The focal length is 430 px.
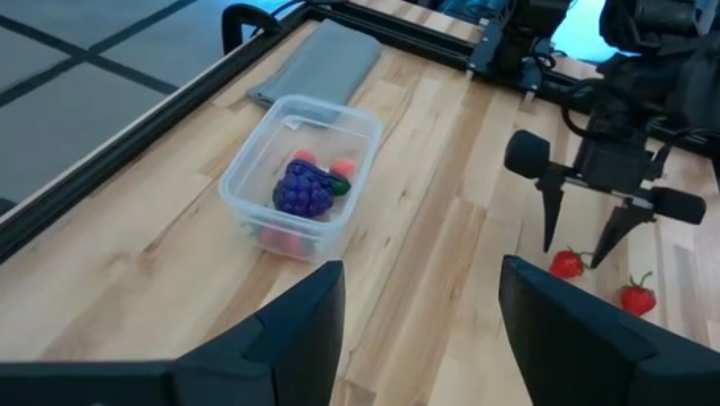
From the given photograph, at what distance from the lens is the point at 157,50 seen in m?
2.187

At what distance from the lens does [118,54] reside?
2129mm

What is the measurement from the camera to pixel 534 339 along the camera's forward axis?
0.084 metres

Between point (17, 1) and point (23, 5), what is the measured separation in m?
0.060

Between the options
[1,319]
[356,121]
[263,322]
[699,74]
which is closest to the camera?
[263,322]

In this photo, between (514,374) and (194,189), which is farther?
(194,189)

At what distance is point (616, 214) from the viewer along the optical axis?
0.425 metres

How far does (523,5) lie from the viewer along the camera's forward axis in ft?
2.048

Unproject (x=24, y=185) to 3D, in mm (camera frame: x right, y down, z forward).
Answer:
(-1170, -60, 1536)

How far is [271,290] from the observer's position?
16.53 inches

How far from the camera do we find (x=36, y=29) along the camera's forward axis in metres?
2.186

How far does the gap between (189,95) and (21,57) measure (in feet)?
6.664

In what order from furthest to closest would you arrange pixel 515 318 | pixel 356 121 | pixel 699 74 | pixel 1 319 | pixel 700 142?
pixel 700 142
pixel 356 121
pixel 1 319
pixel 699 74
pixel 515 318

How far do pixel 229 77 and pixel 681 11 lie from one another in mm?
548

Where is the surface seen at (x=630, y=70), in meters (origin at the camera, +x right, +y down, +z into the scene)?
(0.257, -0.126, 0.391)

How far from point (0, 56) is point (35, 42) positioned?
0.162 metres

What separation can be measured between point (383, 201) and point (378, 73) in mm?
278

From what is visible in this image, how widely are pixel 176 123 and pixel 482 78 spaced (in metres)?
0.489

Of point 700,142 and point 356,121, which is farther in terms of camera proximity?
point 700,142

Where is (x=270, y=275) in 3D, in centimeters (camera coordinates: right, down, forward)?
(-8.9, 7.2, 43.0)

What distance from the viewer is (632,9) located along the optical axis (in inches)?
15.10

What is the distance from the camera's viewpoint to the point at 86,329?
0.375 metres
